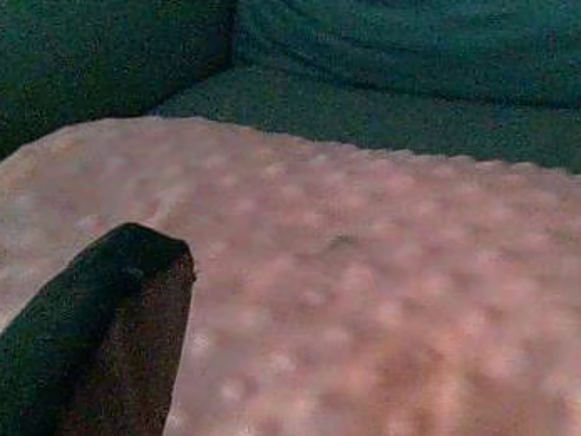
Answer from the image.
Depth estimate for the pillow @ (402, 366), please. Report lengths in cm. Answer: 16.9 cm
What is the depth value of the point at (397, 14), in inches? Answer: 19.5 in
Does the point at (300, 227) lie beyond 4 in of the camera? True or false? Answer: True
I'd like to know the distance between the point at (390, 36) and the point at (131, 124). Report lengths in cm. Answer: 25.3 cm
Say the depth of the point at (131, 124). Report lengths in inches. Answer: 12.9 in
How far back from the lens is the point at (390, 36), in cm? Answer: 50.8 cm
